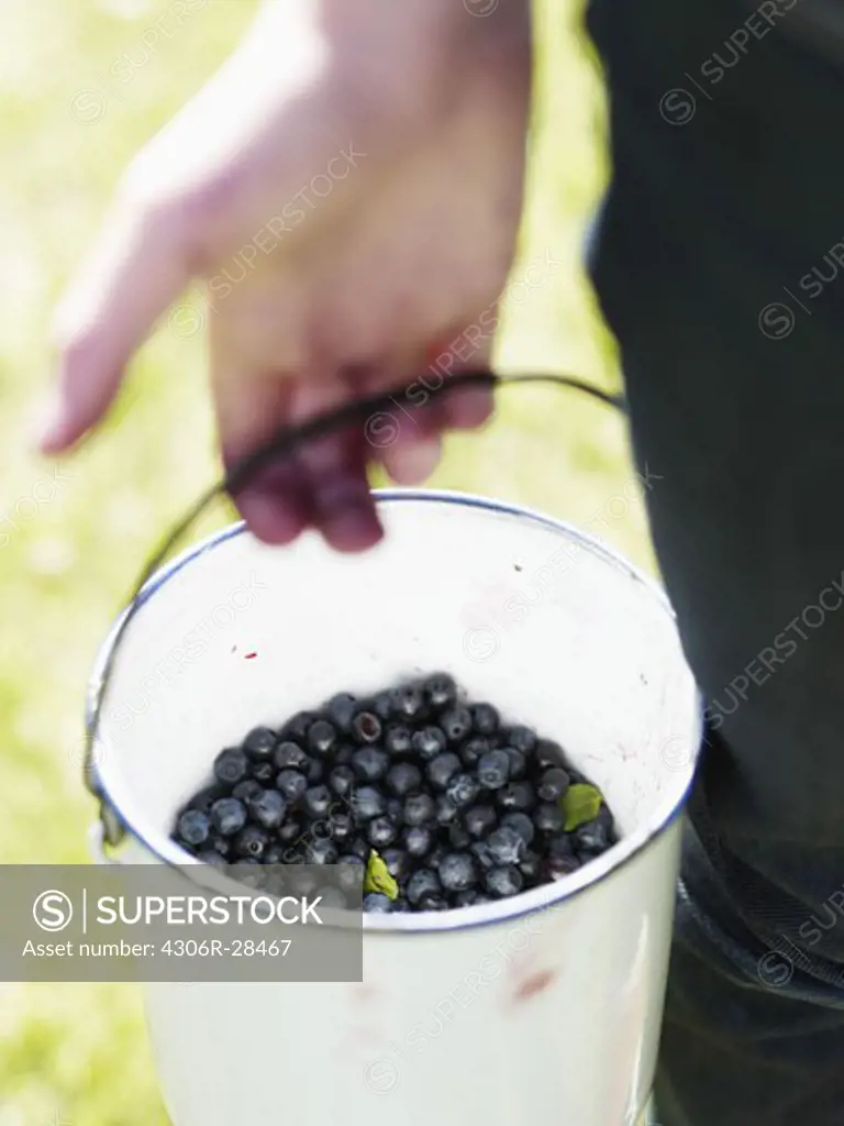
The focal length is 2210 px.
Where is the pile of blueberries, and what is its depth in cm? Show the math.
Location: (400, 801)
Opposite edges: (200, 791), (609, 810)
Size in pixels = √((609 − 200)² + (810 − 791)²) = 409 px
Actual size ≈ 11.9 cm
Distance from the camera = focal length × actual size ÷ size in pixels = 2210 × 11.9 ÷ 409 = 64.3 cm
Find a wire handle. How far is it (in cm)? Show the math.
Location: (236, 483)
Opposite edges: (84, 766), (569, 375)
Size in pixels = √((569 − 84)² + (766 − 375)²) = 623 px
Actual size ≈ 16.1 cm
Distance from the camera = focal length × actual size ÷ size in pixels = 2210 × 16.1 ÷ 623 = 57.1 cm
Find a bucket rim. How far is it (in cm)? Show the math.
Location: (432, 917)
Opposite edges: (95, 673), (689, 782)
Size in pixels = √((689 − 95)² + (782 − 673)²) = 604 px
Actual size ≈ 14.2 cm
Distance from the camera = focal length × actual size ÷ size in pixels = 2210 × 14.2 ÷ 604 = 52.0 cm
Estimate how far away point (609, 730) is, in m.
0.637
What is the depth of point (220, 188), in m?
0.534
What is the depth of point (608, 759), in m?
0.642
